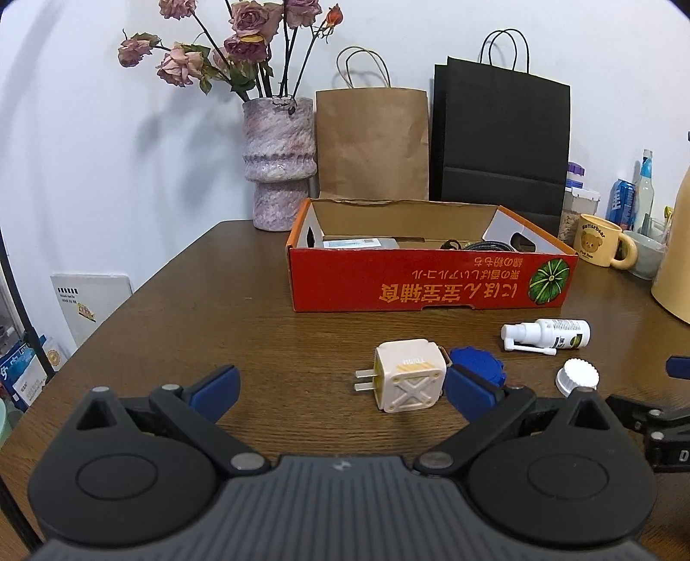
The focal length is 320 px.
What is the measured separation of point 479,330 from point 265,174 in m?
0.41

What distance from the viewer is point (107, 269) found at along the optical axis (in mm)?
764

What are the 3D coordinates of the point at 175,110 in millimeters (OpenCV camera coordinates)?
(-375, -398, 569)

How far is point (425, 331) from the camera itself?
0.30 m

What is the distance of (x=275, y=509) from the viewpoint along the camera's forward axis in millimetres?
45

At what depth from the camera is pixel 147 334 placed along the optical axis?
28.8cm

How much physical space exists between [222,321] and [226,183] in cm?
44.4

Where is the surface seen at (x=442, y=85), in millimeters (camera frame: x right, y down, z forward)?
(173, -354, 462)

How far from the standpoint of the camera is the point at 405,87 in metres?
0.54

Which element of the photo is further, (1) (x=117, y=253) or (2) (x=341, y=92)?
(1) (x=117, y=253)

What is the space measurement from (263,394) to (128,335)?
0.583ft

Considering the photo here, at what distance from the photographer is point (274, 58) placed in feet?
1.69

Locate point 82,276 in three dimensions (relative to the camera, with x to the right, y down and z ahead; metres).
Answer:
(-0.823, -0.036, 0.769)

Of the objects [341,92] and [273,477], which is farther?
[341,92]

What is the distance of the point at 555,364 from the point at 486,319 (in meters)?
0.09

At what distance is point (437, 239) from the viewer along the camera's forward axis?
1.733 ft

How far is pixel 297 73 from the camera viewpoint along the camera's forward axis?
53.2 cm

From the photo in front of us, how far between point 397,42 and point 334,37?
124 mm

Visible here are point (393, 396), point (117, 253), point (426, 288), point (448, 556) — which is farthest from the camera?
point (117, 253)

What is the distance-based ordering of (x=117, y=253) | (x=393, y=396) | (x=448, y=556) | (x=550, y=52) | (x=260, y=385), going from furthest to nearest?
(x=117, y=253)
(x=550, y=52)
(x=260, y=385)
(x=393, y=396)
(x=448, y=556)

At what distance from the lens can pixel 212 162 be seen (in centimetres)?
62.6

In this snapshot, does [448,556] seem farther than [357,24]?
No

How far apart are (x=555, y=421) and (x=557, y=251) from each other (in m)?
0.35
